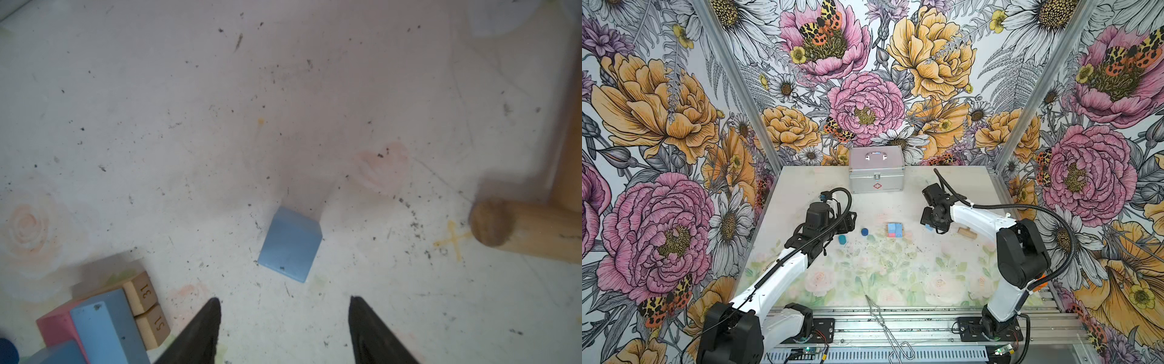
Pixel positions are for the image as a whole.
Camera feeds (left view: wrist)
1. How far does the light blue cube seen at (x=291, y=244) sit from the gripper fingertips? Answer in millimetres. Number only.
33
